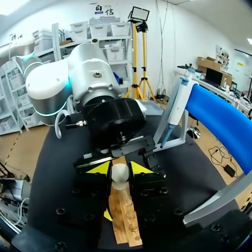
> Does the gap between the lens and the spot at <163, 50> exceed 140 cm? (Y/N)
Y
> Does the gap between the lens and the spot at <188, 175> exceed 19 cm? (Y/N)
Y
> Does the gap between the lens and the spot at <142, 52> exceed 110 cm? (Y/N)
Y
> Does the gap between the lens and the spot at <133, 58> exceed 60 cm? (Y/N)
Y
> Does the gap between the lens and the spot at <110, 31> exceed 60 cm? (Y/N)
Y
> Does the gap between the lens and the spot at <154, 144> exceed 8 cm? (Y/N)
Y
